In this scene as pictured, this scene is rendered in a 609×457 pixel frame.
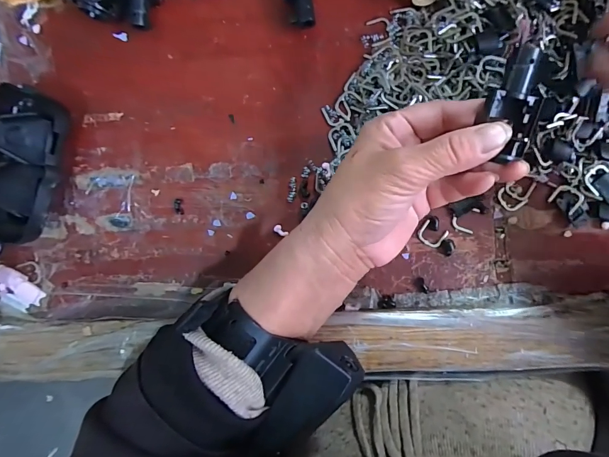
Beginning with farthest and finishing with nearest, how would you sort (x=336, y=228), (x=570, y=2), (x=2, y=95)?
(x=2, y=95), (x=570, y=2), (x=336, y=228)

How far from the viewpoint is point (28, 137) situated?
0.929 ft

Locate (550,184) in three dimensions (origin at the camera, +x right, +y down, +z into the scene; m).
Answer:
(0.175, -0.031, 0.250)

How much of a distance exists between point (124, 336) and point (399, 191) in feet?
0.741

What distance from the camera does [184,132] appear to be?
0.281m

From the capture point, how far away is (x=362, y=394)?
0.891 ft

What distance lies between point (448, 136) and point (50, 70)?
30.2cm

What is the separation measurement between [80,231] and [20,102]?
0.334ft

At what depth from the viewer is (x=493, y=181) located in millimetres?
187

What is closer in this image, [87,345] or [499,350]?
[499,350]

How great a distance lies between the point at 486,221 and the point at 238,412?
0.204 meters

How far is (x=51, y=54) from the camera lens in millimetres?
294

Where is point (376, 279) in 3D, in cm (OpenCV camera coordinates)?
(5.4, 3.8, 26.8)

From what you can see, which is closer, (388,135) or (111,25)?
(388,135)

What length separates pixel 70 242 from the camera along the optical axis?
295 mm

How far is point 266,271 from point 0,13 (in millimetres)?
304

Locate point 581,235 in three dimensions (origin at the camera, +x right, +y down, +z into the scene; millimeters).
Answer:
(198, 5, 250)

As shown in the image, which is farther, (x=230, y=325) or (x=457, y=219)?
(x=457, y=219)

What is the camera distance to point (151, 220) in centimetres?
28.4

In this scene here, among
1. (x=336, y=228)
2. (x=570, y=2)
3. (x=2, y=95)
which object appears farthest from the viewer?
(x=2, y=95)

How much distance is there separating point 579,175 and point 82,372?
0.389 meters

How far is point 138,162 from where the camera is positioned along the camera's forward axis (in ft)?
0.933

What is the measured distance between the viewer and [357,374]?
7.55 inches
